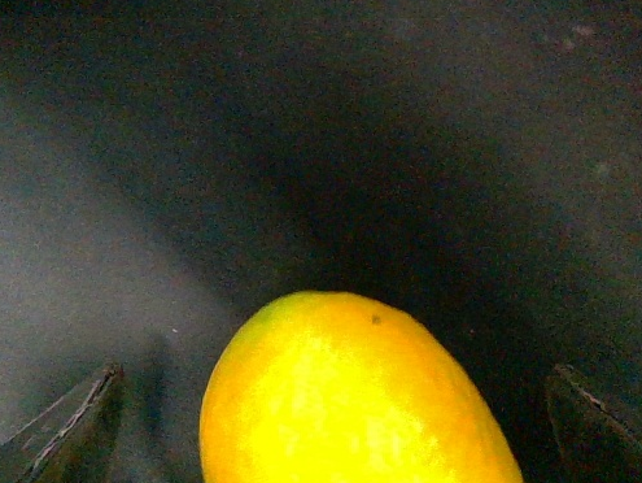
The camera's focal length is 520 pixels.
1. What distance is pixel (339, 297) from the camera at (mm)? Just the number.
92
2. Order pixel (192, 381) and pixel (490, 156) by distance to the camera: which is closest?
pixel (192, 381)
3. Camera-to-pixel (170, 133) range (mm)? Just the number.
129
